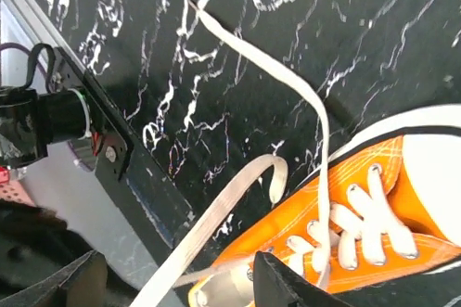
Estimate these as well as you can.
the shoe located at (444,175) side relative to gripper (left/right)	right
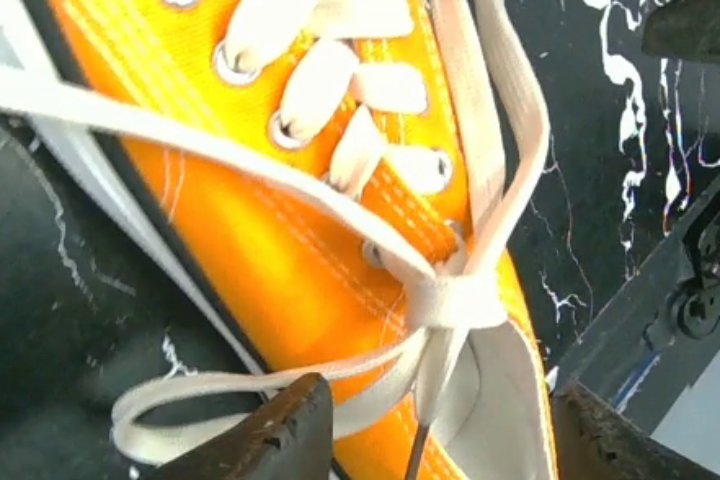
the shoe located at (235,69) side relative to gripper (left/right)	left
